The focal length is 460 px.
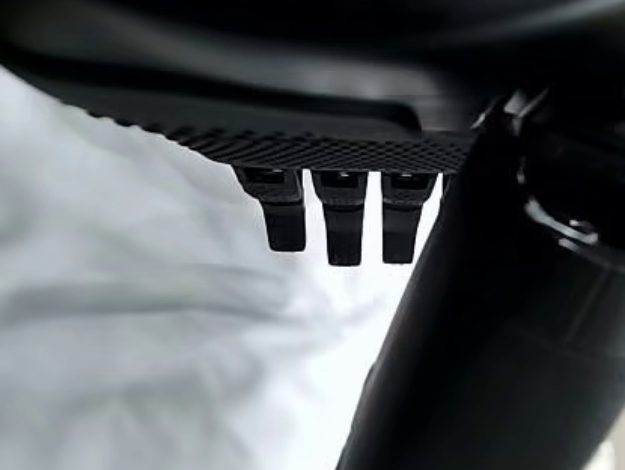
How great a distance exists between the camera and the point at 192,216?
25.1cm

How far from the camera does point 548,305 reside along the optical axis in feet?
0.168

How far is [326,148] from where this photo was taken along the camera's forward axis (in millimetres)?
83

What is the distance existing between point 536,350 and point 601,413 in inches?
0.55

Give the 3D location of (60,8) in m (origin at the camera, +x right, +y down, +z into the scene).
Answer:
(-0.026, -0.024, 0.056)

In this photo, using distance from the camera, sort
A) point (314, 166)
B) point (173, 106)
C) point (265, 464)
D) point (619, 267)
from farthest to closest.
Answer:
point (265, 464)
point (314, 166)
point (173, 106)
point (619, 267)

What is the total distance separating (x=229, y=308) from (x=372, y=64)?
205 mm

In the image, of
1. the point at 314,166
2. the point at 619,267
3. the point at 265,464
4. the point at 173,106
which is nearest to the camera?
the point at 619,267

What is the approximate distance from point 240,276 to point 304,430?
86mm

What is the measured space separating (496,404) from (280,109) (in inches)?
2.00

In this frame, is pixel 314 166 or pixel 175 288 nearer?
pixel 314 166

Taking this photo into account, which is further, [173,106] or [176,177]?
[176,177]

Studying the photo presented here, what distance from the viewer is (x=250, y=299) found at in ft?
0.805

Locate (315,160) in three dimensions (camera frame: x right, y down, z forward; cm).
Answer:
(0.1, -1.5, 9.1)

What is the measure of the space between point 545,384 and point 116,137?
0.253 m

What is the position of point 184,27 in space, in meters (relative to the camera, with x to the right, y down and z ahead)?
(-0.014, -0.023, 0.055)

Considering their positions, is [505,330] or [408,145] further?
[408,145]

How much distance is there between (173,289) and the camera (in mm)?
250

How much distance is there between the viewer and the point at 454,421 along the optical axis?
0.202 feet

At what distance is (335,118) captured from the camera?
66 millimetres

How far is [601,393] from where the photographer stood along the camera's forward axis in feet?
0.175

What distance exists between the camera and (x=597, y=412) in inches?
2.16
